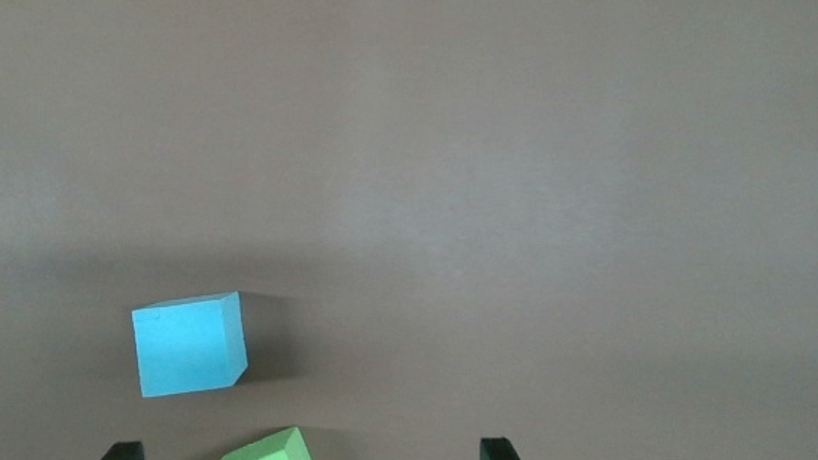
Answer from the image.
Q1. Before I do anything, I need to know how wide the light blue block at (190, 340) is.
A1. 7.1 centimetres

